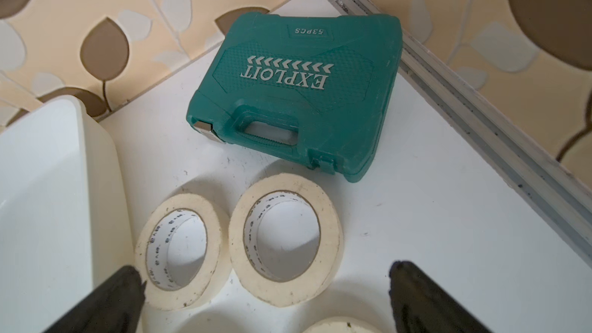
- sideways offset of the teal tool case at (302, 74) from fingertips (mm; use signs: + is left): -48
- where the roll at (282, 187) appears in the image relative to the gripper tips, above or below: above
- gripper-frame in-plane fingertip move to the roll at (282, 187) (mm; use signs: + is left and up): [-22, -77]
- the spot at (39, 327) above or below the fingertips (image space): below
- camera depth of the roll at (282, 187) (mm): 270
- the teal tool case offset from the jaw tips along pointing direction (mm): 242
